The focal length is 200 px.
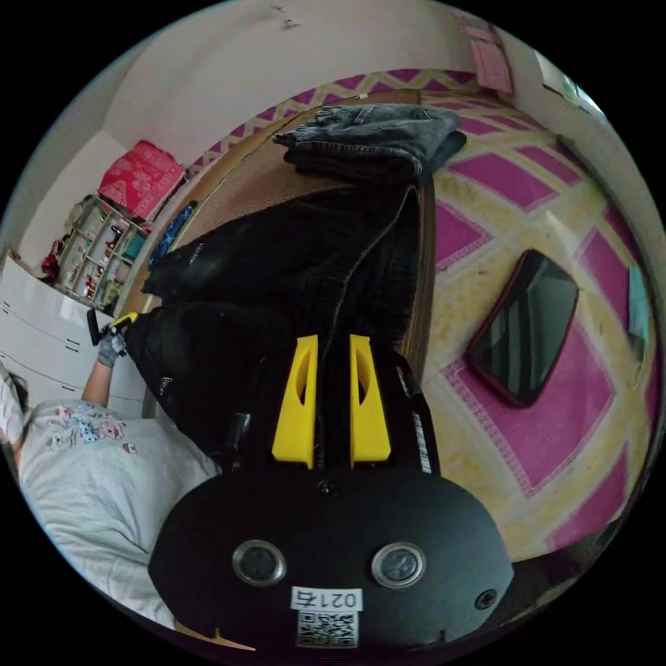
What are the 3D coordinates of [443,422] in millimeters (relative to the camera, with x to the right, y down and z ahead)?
(131, 100, 210)

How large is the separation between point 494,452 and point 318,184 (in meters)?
0.640

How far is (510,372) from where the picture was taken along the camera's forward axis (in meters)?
0.178

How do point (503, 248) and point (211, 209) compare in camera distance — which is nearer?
point (503, 248)

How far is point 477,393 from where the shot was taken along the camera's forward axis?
20.1 cm

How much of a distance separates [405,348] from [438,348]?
4.4 centimetres

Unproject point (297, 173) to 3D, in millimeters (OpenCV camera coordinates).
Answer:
(-123, -528, 489)

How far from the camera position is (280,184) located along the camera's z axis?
502 mm

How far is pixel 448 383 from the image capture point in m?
0.220

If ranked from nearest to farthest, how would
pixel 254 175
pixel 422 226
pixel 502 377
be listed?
pixel 502 377 < pixel 422 226 < pixel 254 175

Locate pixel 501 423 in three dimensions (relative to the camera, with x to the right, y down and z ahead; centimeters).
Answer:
(20.0, 10.0, 17.8)

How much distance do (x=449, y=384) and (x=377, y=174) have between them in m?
0.354

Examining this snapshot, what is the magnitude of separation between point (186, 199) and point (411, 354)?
2.167 m

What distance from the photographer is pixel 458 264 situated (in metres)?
0.247

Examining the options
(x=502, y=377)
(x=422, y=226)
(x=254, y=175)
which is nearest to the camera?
(x=502, y=377)

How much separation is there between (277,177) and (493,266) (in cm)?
71.0

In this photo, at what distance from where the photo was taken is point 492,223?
235 mm

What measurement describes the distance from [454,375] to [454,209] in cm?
28.8

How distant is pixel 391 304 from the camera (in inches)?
9.80

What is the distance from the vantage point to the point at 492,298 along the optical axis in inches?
8.45

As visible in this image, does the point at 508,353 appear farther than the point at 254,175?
No

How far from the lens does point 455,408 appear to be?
0.208 metres

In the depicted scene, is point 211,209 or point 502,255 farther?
point 211,209
